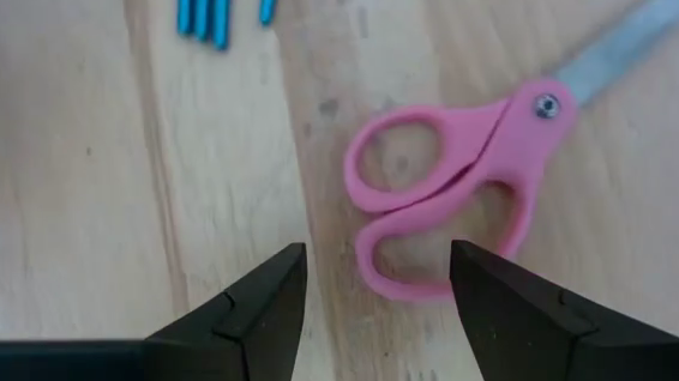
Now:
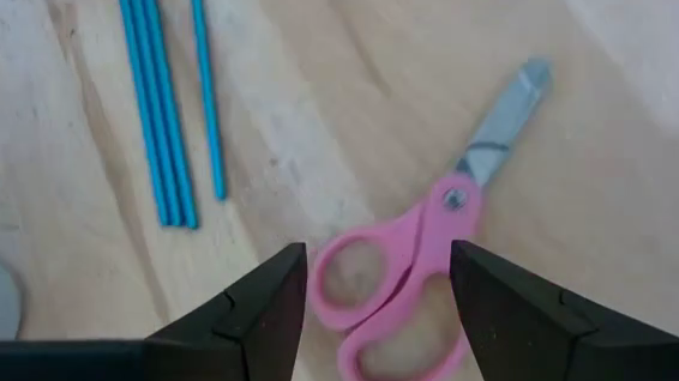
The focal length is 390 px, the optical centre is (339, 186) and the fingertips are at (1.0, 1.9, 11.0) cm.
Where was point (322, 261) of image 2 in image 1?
[364, 137]
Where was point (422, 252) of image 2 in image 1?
[490, 153]
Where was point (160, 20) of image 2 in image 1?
out of view
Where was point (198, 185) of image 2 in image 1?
out of view
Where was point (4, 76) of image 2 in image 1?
out of view
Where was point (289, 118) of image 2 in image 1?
out of view
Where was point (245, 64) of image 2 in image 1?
out of view
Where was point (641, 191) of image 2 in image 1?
out of view
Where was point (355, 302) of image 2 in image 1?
[391, 189]
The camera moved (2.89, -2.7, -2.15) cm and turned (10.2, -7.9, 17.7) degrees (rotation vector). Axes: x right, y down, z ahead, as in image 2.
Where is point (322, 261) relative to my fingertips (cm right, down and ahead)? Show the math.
Same point in image 1: (364, 137)
Lens distortion: small
Corrected for the turn = (364, 137) rotated by (-10.2, 7.9, -17.7) degrees = (412, 192)
Disparity in x = 412 - 322 = 90 px
Pixels from centre = 412 - 339 = 73 px
Depth = (focal length * move right - pixels from centre * move ahead) / disparity = (390 * 2.89 - 73 * (-2.15)) / 90 = (1127.1 - (-156.95)) / 90 = 1284.05 / 90 = 14.3 cm
Right of the camera = (x - centre x) * depth / focal length = (322 - 339) * 14.3 / 390 = -0.6 cm
Down from the camera = (y - centre y) * depth / focal length = (261 - 186) * 14.3 / 390 = 2.8 cm
Offset = (right, down, depth) - fingertips = (-0.6, 2.8, 14.3) - (1.0, 1.9, 11.0) = (-1.6, 0.9, 3.3) cm
If I closed now, would that point be between the fingertips? no
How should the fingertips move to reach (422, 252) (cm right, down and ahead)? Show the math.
Same point in image 1: (490, 153)
Lens distortion: small
Corrected for the turn = (490, 153) rotated by (-10.2, 7.9, -17.7) degrees = (545, 166)
Disparity in x = 545 - 422 = 123 px
Pixels from centre = 545 - 339 = 206 px
Depth = (focal length * move right - pixels from centre * move ahead) / disparity = (390 * 2.89 - 206 * (-2.15)) / 123 = (1127.1 - (-442.9)) / 123 = 1570 / 123 = 12.8 cm
Right of the camera = (x - centre x) * depth / focal length = (422 - 339) * 12.8 / 390 = 2.7 cm
Down from the camera = (y - centre y) * depth / focal length = (252 - 186) * 12.8 / 390 = 2.2 cm
Offset = (right, down, depth) - fingertips = (2.7, 2.2, 12.8) - (1.0, 1.9, 11.0) = (1.7, 0.3, 1.8) cm
If I closed now, would that point be between the fingertips? no
